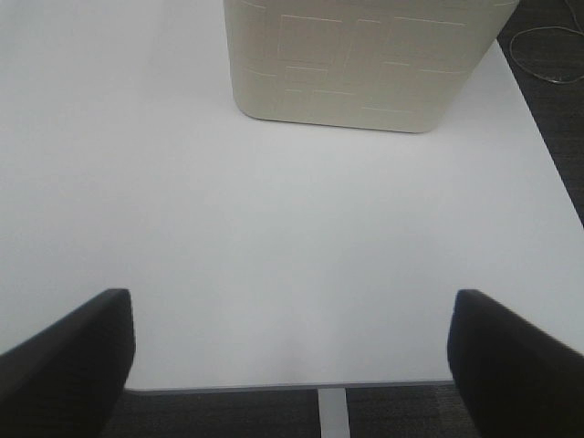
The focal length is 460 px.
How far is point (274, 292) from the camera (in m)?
0.351
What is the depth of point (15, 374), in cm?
7.7
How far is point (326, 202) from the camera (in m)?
0.410
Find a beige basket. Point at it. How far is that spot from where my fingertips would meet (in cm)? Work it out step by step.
Where the fingertips would meet: pixel (292, 321), depth ≈ 12.0 cm
Beige basket: pixel (360, 59), depth ≈ 36.3 cm
Ahead = object depth - fingertip depth = 36.3 - 12.0 = 24.3 cm
Right of the fingertips ≈ 5.4 cm
Down from the fingertips ≈ -14.5 cm
Straight-line distance = √(ahead² + right² + down²) = √(24.3² + 5.4² + (-14.5)²) = 28.8 cm
